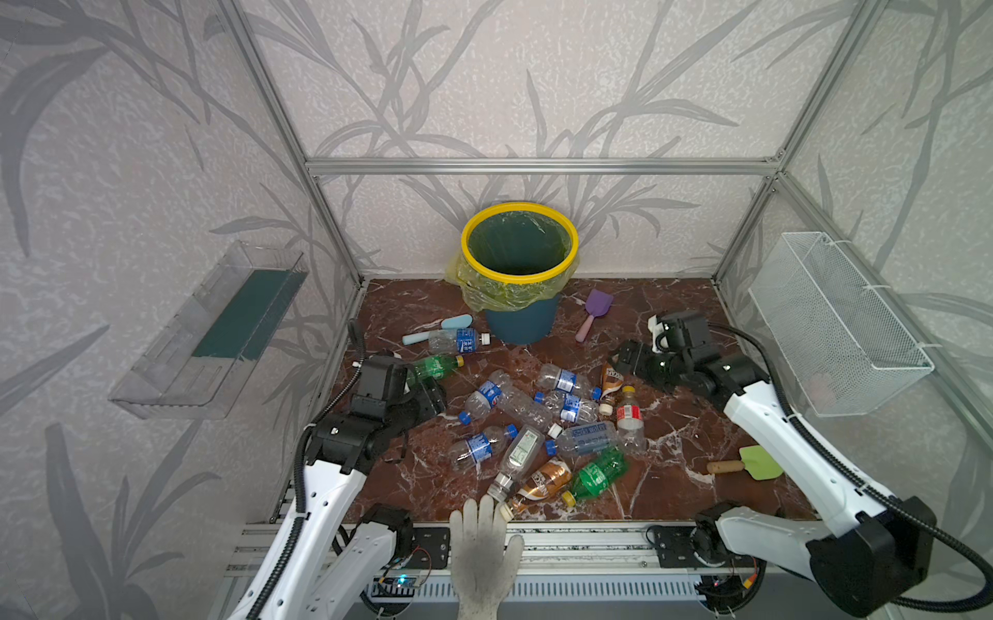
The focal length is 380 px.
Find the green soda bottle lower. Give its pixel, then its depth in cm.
(593, 481), 78.2 cm
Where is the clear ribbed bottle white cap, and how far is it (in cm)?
(517, 405), 88.0 cm
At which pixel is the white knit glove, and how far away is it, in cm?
(479, 543), 75.5 cm
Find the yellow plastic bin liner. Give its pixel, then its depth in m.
(484, 294), 0.879 m
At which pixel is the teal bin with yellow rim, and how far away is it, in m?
(516, 257), 1.075 m
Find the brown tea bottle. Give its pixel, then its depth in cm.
(553, 478), 79.0 cm
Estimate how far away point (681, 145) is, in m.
0.96
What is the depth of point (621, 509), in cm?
80.3
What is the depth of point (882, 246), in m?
0.73
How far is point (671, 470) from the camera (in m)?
0.85
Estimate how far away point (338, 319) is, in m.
1.18
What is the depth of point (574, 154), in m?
0.97
